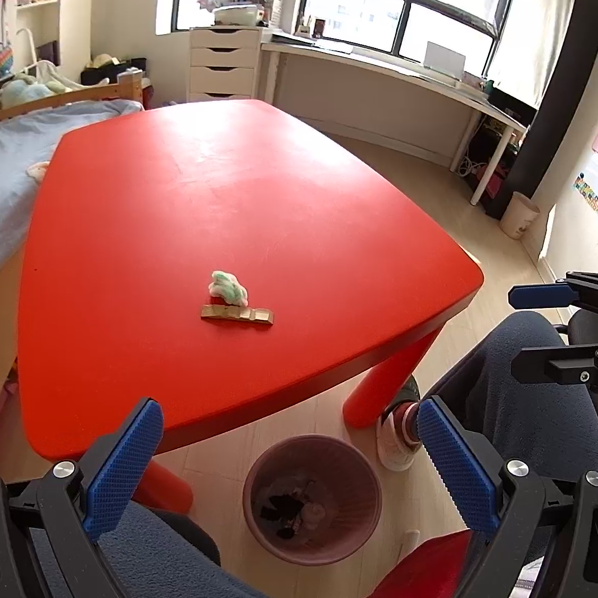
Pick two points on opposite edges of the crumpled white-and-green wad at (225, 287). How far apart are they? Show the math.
True size ≈ 3.2 cm
Edge pixels: (210, 283), (247, 294)
Size in pixels = √((247 - 210)² + (294 - 283)²) = 39 px
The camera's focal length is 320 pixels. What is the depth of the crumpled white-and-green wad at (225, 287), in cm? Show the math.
Distance = focal length × true size / size in pixels = 320 × 3.2 / 39 = 26.3 cm
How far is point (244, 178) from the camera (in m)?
0.40
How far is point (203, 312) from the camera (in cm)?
25.5
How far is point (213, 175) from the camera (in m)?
0.40
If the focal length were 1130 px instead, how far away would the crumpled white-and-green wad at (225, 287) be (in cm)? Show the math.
Distance = focal length × true size / size in pixels = 1130 × 3.2 / 39 = 92.7 cm
